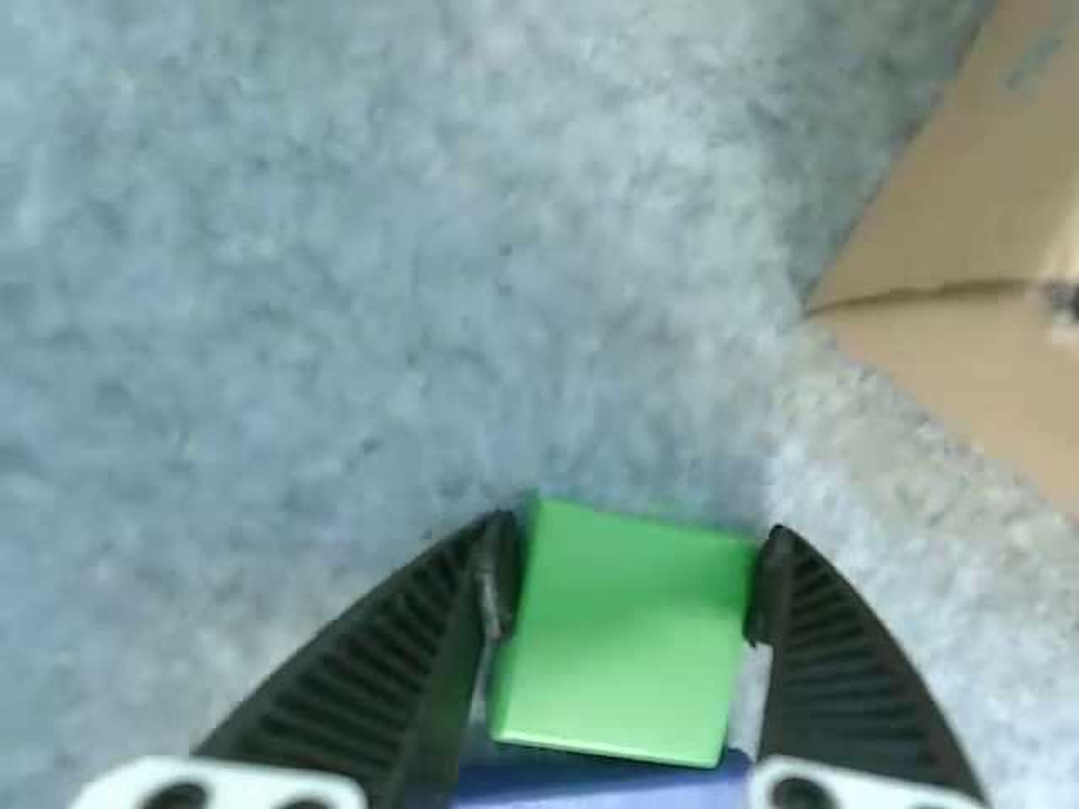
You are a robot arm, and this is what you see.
<question>the depth at the green square near x=624, y=632? Roughly is fine. Tell me briefly.</question>
<answer>I'd estimate 98mm.</answer>
<question>Could a parallel gripper set to 10mm close around the green square near x=624, y=632? Reply YES or NO.</question>
<answer>NO.</answer>
